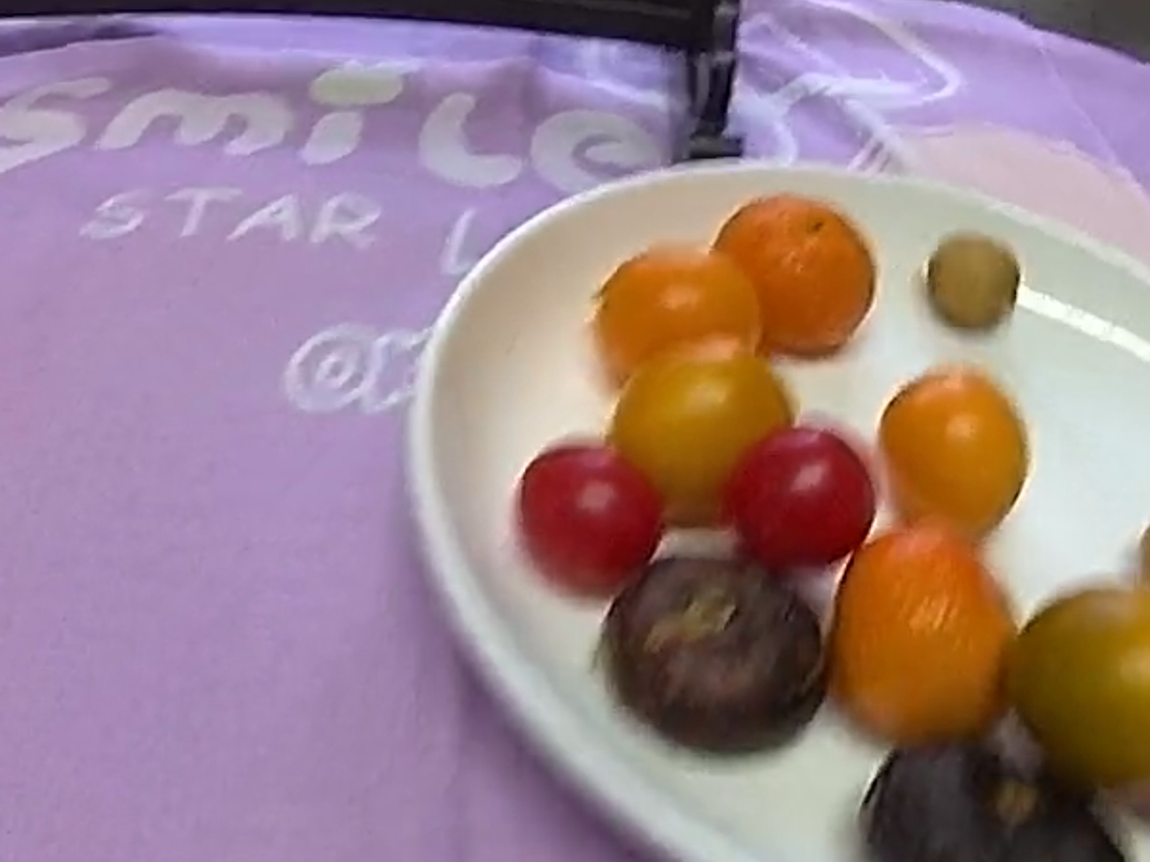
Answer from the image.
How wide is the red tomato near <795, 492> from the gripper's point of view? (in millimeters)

29

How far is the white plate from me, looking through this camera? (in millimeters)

329

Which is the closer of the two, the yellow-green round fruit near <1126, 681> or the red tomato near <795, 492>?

yellow-green round fruit

